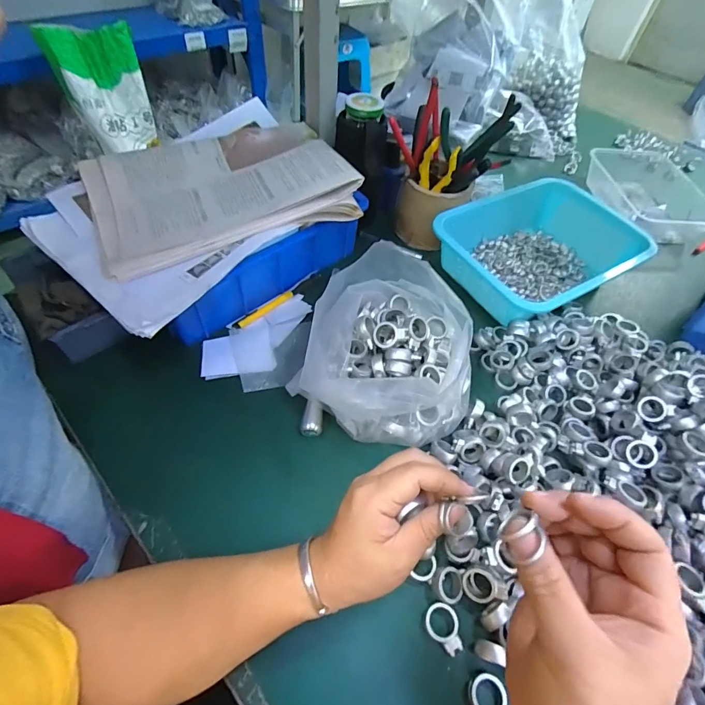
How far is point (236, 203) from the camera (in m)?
0.42
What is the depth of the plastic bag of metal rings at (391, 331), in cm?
38.8
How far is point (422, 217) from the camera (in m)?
0.53
